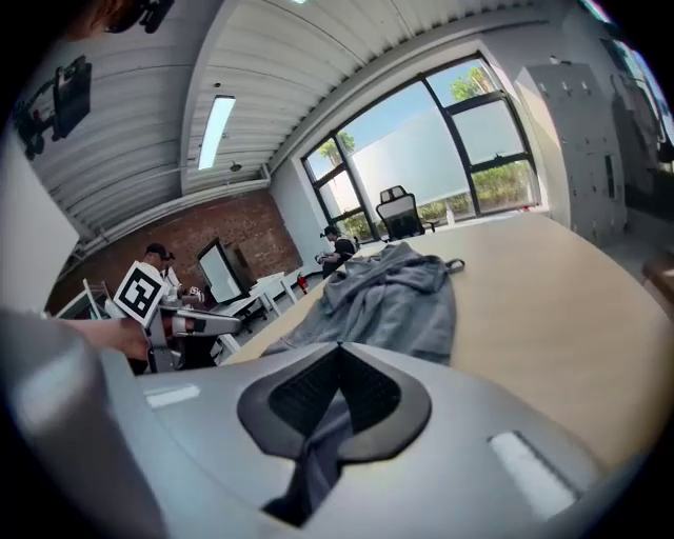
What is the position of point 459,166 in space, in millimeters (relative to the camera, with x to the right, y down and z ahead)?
(1527, -1306, 1598)

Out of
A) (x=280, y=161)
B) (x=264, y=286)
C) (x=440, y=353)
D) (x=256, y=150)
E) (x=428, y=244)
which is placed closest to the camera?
(x=440, y=353)

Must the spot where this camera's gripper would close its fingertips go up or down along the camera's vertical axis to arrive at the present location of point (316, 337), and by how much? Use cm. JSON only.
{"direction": "down", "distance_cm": 12.1}

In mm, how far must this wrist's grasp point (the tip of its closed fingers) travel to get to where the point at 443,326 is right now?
218

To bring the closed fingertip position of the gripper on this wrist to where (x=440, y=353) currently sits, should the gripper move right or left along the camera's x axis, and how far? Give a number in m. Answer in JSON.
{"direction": "right", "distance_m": 0.147}

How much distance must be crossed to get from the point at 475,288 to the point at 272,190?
412.8 centimetres

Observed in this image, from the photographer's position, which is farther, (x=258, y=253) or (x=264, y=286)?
(x=258, y=253)

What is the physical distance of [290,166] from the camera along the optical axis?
2.783 metres

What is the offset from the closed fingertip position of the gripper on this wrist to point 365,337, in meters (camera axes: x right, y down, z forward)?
(0.053, 0.092, 0.199)

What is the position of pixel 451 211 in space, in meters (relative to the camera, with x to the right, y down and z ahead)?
(1.527, -0.782, 1.924)

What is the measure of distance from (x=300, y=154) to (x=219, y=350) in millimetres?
3725

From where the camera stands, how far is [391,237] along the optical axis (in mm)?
1917

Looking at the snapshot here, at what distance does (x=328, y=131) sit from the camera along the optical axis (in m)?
2.215

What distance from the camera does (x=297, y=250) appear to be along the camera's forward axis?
12.672 ft

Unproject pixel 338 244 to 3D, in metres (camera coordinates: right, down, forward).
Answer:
(-0.065, -0.308, 2.248)

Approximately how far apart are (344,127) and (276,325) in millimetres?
3041

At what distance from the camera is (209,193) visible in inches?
83.48

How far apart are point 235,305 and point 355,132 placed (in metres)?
2.920

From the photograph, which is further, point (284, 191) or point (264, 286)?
point (284, 191)

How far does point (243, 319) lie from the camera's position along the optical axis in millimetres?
2546

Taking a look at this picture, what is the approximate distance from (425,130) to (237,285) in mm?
2766

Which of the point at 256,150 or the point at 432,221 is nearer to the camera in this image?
the point at 432,221

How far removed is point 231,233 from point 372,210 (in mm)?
2760

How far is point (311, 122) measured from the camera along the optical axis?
198.7 centimetres

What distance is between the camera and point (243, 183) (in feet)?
8.525

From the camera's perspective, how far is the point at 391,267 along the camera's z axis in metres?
0.475

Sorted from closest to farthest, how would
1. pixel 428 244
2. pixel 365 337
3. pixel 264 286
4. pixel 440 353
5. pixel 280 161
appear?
1. pixel 440 353
2. pixel 365 337
3. pixel 428 244
4. pixel 264 286
5. pixel 280 161
